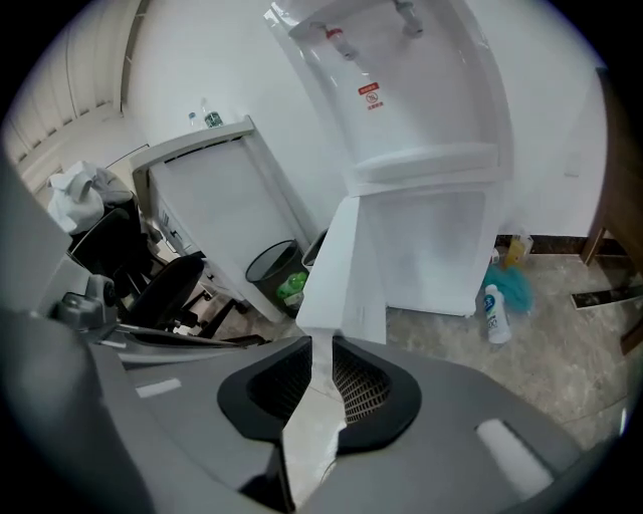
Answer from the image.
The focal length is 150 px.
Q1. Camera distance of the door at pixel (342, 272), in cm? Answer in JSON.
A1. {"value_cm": 14.3}

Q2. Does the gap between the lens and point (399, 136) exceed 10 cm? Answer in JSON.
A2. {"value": true}

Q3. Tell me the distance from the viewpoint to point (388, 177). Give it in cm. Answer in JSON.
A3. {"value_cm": 21.6}

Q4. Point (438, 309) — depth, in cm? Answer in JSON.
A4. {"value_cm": 37.2}

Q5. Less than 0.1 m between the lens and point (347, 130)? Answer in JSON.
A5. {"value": false}

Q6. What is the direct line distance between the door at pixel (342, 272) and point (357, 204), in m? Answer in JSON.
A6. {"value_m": 0.160}

